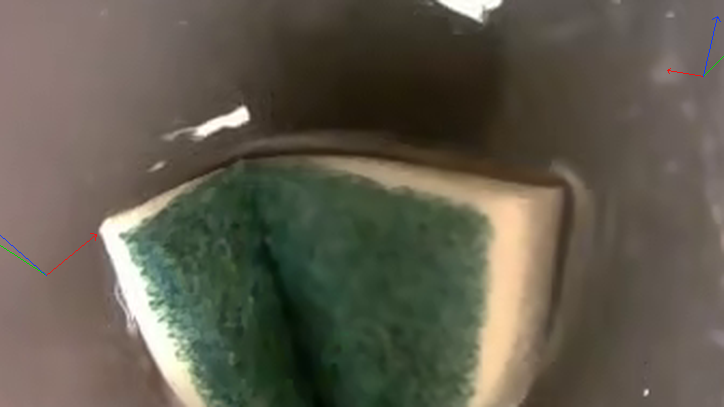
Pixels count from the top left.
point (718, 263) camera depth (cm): 9.7
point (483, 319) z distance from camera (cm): 8.9
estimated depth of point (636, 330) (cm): 9.9
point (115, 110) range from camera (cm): 9.5
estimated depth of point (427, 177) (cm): 9.1
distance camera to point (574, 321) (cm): 9.9
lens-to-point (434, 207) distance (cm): 8.8
